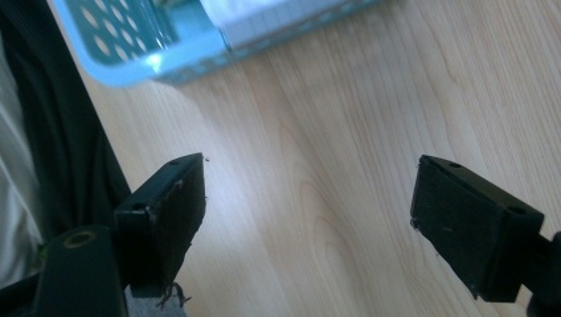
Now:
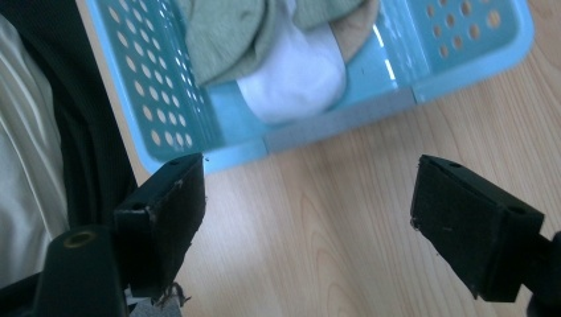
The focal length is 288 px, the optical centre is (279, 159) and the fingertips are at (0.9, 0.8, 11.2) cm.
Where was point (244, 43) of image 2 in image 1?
out of view
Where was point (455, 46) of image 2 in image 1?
out of view
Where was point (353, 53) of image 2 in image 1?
out of view
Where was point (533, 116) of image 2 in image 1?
[527, 21]
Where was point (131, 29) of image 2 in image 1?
out of view
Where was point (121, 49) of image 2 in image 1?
out of view
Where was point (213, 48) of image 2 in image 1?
out of view
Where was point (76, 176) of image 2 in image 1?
[36, 119]
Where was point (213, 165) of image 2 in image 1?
[167, 67]
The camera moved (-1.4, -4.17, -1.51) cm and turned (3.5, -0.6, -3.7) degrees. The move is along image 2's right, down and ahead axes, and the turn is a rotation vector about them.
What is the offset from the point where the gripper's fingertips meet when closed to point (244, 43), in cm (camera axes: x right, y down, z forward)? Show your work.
Match in image 1: out of view, so can't triangulate
Depth by eye ~ 18.3 cm
Right of the camera = (x - centre x) * depth / focal length = (244 - 279) * 18.3 / 288 = -2.2 cm
Down from the camera = (y - centre y) * depth / focal length = (43 - 159) * 18.3 / 288 = -7.4 cm
Offset = (right, down, depth) - fingertips = (-2.2, -7.4, 18.3) - (0.9, 0.8, 11.2) = (-3.1, -8.2, 7.1) cm
Between the fingers? no
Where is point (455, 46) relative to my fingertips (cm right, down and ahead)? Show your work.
Match in image 1: out of view, so can't triangulate
Depth by eye ~ 18.6 cm
Right of the camera ~ 11.5 cm
Down from the camera ~ -7.4 cm
Offset = (right, down, depth) - fingertips = (11.5, -7.4, 18.6) - (0.9, 0.8, 11.2) = (10.6, -8.2, 7.4) cm
Between the fingers? no
